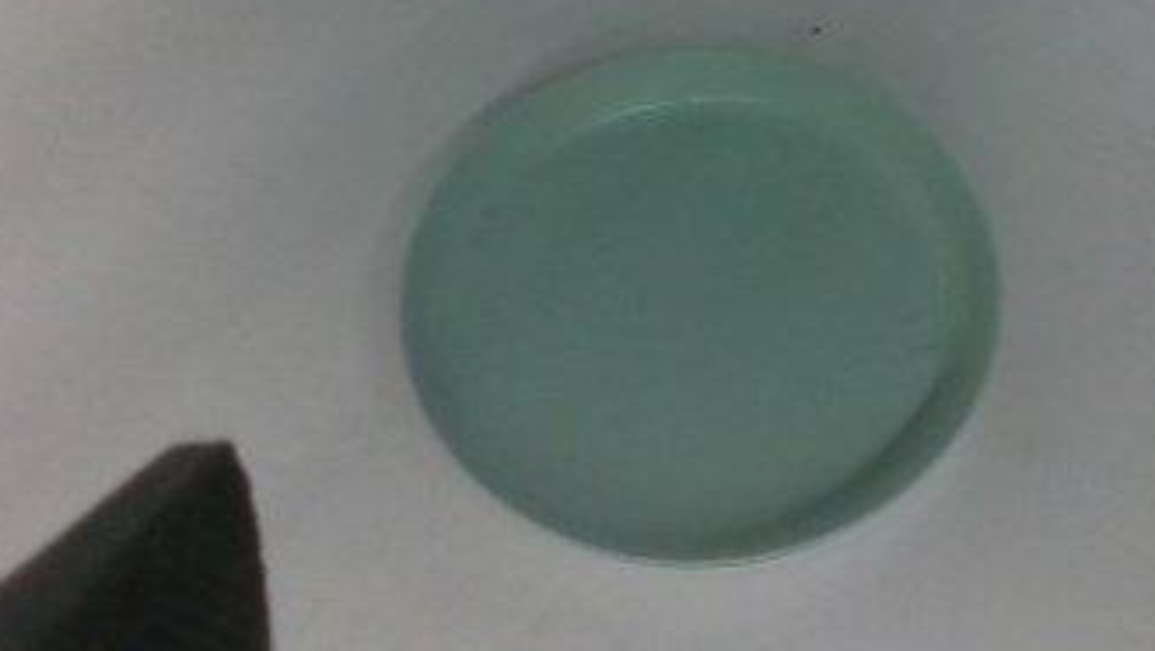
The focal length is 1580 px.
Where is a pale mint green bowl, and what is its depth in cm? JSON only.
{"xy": [698, 302], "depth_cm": 51.7}
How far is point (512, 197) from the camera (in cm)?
54.6
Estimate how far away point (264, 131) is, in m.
0.584
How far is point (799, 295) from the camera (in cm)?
51.6
